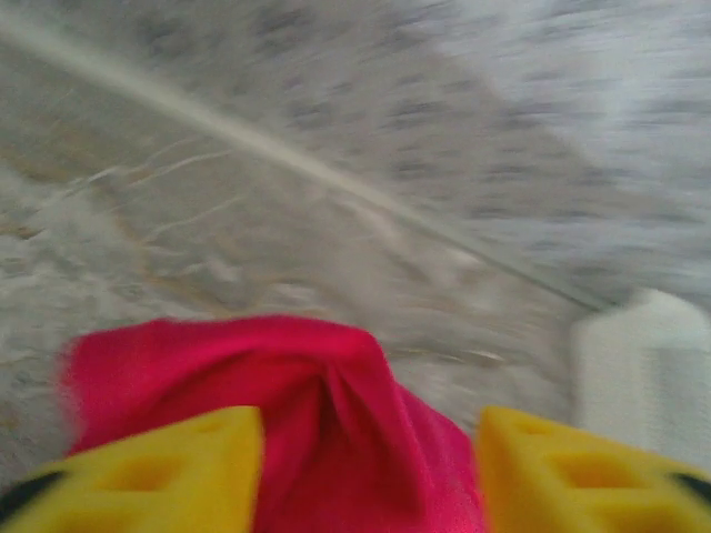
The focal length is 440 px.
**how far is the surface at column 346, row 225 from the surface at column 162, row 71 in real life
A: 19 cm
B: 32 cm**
A

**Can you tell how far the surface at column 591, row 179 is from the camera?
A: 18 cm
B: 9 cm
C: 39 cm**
C

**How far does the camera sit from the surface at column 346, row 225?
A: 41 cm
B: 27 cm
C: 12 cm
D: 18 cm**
A

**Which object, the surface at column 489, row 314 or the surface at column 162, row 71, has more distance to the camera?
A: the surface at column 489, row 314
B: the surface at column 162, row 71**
A

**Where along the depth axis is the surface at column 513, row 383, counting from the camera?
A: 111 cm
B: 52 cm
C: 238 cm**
B

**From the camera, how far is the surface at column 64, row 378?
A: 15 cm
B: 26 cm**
B

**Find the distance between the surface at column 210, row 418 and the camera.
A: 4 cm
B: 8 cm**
B

